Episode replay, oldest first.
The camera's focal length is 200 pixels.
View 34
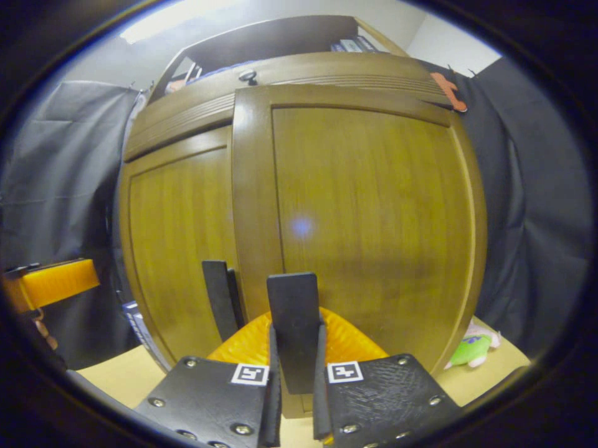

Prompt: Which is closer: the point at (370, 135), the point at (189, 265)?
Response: the point at (370, 135)

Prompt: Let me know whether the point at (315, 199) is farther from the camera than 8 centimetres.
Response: yep

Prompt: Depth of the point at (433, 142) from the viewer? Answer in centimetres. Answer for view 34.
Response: 18.2 centimetres

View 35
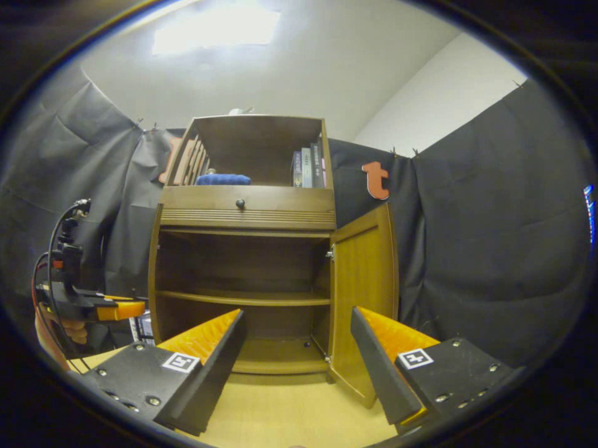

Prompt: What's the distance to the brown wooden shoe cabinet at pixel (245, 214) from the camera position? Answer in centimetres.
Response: 55.1 centimetres

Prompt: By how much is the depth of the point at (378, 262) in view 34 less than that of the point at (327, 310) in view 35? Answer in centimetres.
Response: 38.7 centimetres

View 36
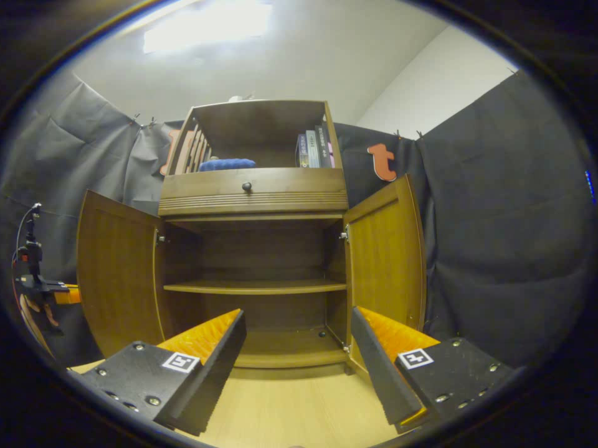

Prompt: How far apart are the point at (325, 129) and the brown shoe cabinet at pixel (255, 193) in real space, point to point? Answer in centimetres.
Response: 46.0 centimetres

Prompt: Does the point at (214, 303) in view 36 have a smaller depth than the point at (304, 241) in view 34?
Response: nope

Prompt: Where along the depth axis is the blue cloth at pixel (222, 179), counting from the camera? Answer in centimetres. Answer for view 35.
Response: 59.5 centimetres

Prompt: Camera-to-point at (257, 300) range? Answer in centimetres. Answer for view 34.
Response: 15.9 centimetres

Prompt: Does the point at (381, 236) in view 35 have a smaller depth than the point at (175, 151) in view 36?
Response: yep

